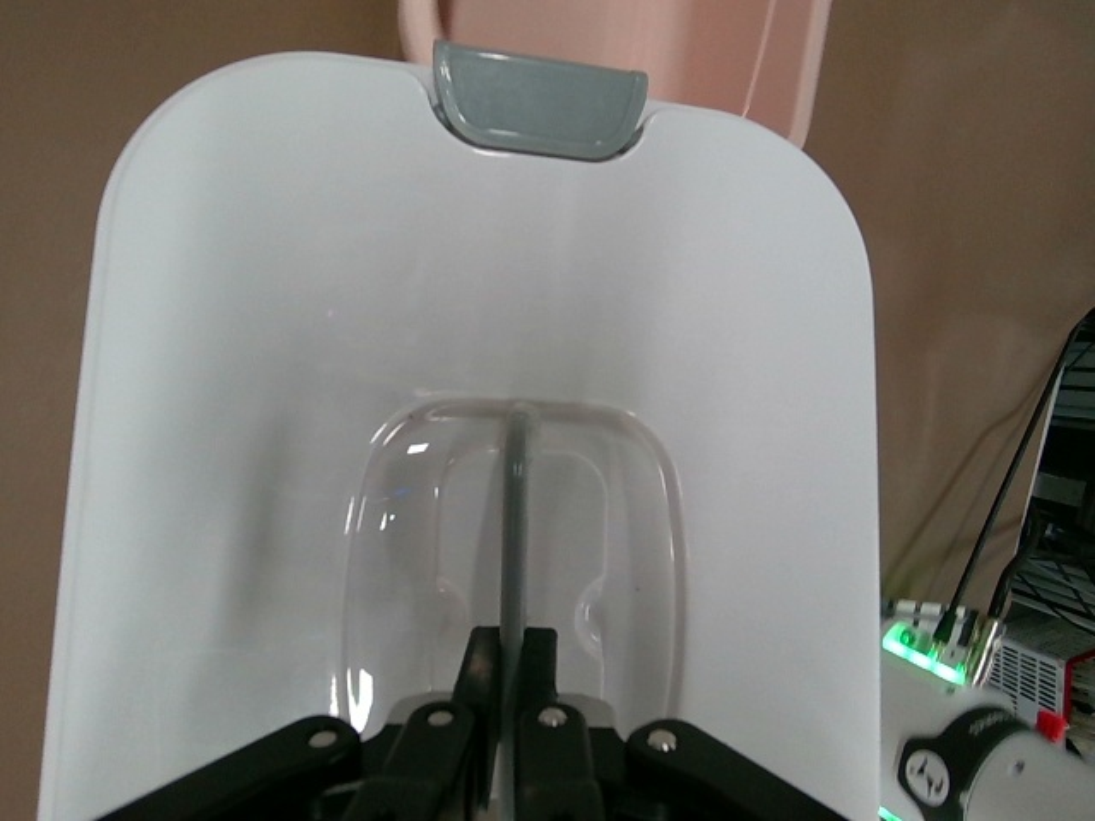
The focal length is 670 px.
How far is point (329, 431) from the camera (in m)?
0.188
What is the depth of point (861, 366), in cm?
18.9
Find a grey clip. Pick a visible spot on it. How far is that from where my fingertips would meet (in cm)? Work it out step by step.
Where the fingertips would meet: at (511, 668), depth ≈ 16.4 cm
Grey clip: at (503, 101), depth ≈ 17.6 cm
Ahead = object depth - fingertip depth = 17.6 - 16.4 = 1.2 cm
Right of the fingertips ≈ -0.3 cm
Down from the fingertips ≈ -14.6 cm
Total distance = sqrt(ahead^2 + right^2 + down^2) = sqrt(1.2^2 + (-0.3)^2 + (-14.6)^2) = 14.7 cm
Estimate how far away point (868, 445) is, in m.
0.188
